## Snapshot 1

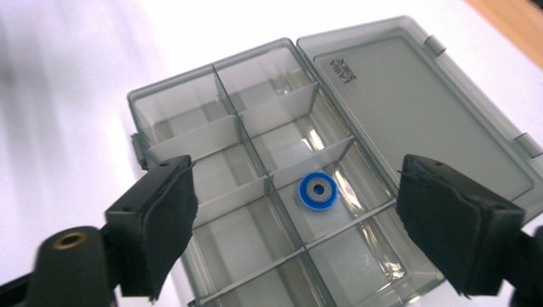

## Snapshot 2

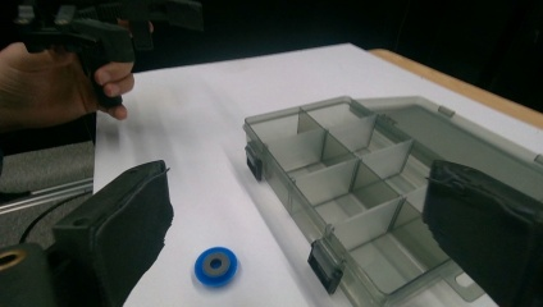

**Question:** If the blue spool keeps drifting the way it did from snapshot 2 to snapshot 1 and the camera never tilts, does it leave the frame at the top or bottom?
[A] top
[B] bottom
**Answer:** [A] top

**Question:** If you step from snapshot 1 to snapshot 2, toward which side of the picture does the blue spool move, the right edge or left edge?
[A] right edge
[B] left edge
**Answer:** [B] left edge

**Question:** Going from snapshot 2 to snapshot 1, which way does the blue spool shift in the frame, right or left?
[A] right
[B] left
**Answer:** [A] right

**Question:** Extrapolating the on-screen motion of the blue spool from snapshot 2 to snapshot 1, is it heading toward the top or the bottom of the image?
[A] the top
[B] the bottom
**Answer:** [A] the top

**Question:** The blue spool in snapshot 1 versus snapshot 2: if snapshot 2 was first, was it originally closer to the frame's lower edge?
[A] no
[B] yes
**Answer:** [B] yes

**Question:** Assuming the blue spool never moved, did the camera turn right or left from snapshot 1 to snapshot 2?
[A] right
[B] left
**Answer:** [A] right

